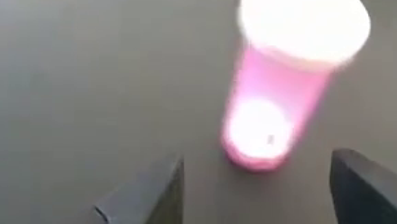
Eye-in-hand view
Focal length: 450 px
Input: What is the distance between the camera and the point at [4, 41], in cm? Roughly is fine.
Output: About 16 centimetres
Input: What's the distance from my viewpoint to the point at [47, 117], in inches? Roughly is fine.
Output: About 6 inches
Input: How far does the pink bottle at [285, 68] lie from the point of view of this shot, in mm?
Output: About 97 millimetres
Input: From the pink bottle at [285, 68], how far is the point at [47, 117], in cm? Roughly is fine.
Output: About 8 centimetres
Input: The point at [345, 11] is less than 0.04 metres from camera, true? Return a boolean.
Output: False
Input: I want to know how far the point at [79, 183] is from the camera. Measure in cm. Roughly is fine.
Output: About 14 centimetres
